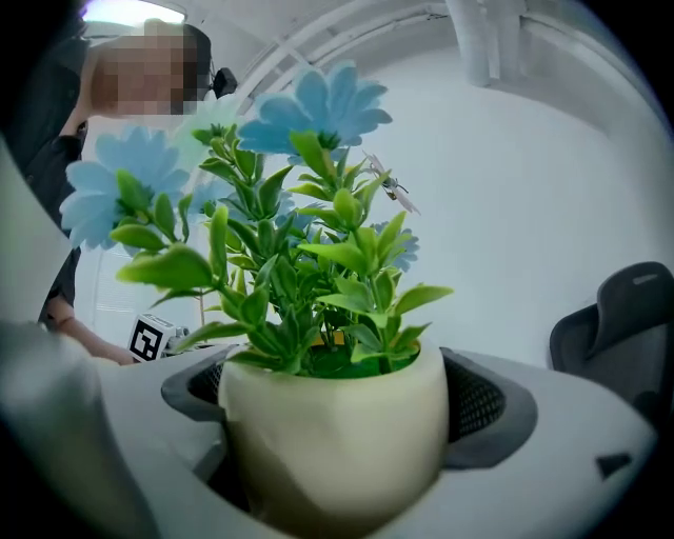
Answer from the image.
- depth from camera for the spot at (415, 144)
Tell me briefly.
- The spot at (415, 144) appears at a camera distance of 48.5 centimetres.
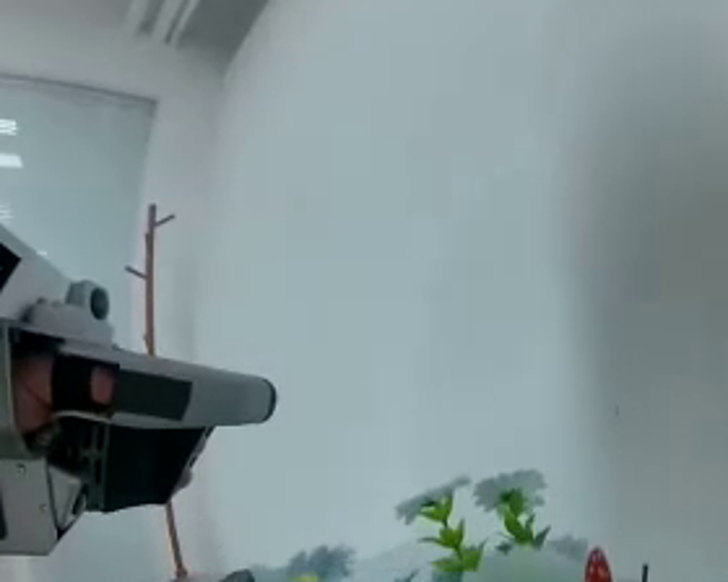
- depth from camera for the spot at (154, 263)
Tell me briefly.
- The spot at (154, 263) appears at a camera distance of 149.5 centimetres.
